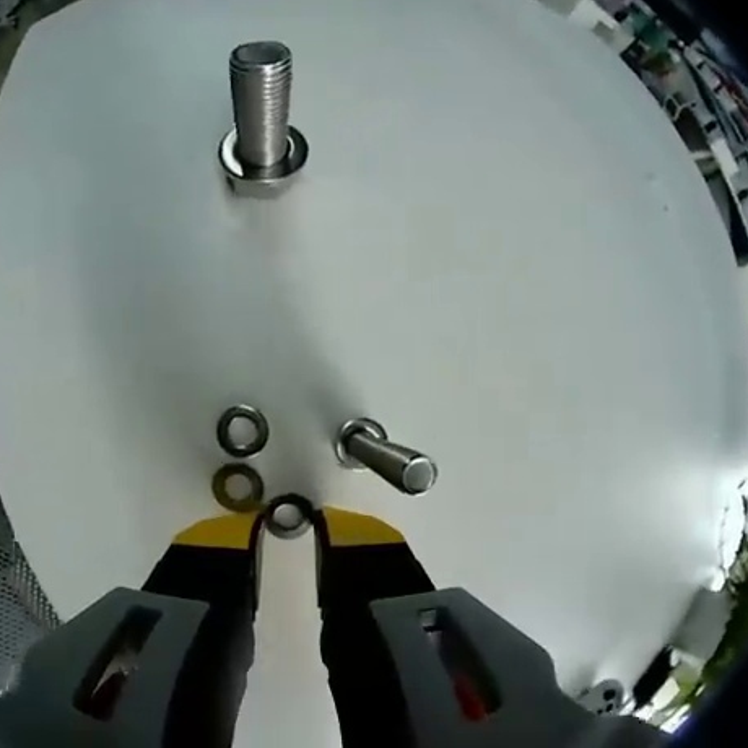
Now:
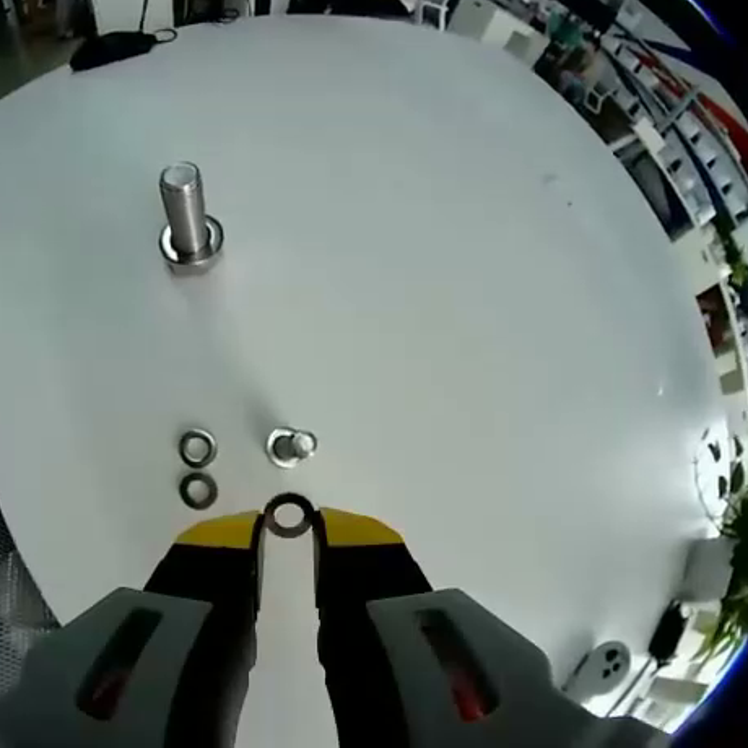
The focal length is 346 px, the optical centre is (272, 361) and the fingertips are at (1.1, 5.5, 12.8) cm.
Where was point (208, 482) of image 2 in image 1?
[252, 476]
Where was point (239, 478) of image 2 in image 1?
[289, 473]
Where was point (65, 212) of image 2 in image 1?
[104, 121]
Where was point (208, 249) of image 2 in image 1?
[286, 165]
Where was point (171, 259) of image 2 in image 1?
[234, 173]
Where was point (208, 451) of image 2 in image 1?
[257, 436]
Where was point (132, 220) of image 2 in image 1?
[186, 135]
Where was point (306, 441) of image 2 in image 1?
[375, 434]
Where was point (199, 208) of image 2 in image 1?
[281, 103]
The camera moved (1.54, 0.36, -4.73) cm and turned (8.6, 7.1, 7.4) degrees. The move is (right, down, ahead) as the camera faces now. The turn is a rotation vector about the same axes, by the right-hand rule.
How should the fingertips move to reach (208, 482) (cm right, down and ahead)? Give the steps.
Same point in image 1: (252, 476)
Lens distortion: small
Corrected for the turn = (252, 476) rotated by (-8.6, -7.1, -7.4) degrees = (226, 544)
Shift in y = 544 - 482 = 62 px
Pixels from centre = 544 - 361 = 183 px
Depth = (focal length * move down - pixels from centre * move ahead) / shift = (346 * 0.36 - 183 * (-4.73)) / 62 = (124.56 - (-865.59)) / 62 = 990.15 / 62 = 16.0 cm
Right of the camera: about -3.1 cm
Down from the camera: about 5.9 cm
From the fingertips = (right, down, depth) - fingertips = (-3.1, 5.9, 16.0) - (1.1, 5.5, 12.8) = (-4.2, 0.4, 3.2) cm
Between the fingers? no
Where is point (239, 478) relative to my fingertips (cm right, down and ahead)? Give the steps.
Same point in image 1: (289, 473)
Lens distortion: small
Corrected for the turn = (289, 473) rotated by (-8.6, -7.1, -7.4) degrees = (265, 533)
Shift in y = 533 - 478 = 55 px
Pixels from centre = 533 - 361 = 172 px
Depth = (focal length * move down - pixels from centre * move ahead) / shift = (346 * 0.36 - 172 * (-4.73)) / 55 = (124.56 - (-813.56)) / 55 = 938.12 / 55 = 17.1 cm
Right of the camera: about -1.7 cm
Down from the camera: about 6.1 cm
From the fingertips = (right, down, depth) - fingertips = (-1.7, 6.1, 17.1) - (1.1, 5.5, 12.8) = (-2.8, 0.6, 4.3) cm
Between the fingers? no
